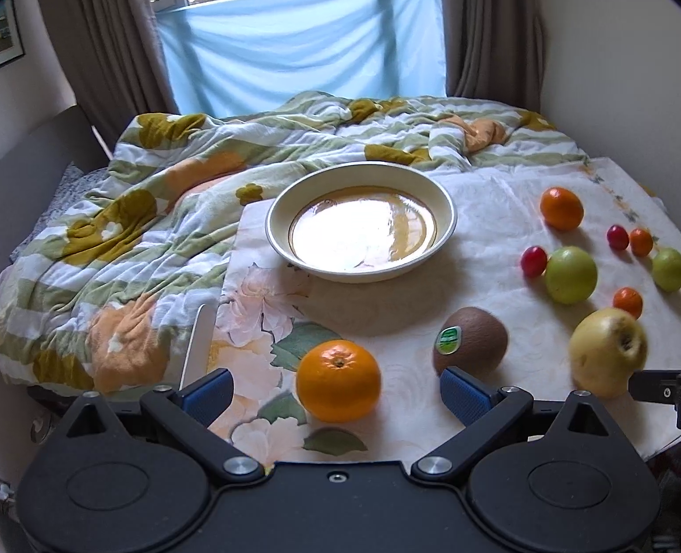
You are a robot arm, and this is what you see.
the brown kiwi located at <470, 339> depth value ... 8 inches
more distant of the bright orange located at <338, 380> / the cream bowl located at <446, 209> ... the cream bowl
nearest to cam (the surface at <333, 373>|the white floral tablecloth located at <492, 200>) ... the surface at <333, 373>
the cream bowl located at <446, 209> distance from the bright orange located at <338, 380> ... 9 inches
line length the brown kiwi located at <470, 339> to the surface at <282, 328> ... 6 inches
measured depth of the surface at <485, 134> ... 34 inches
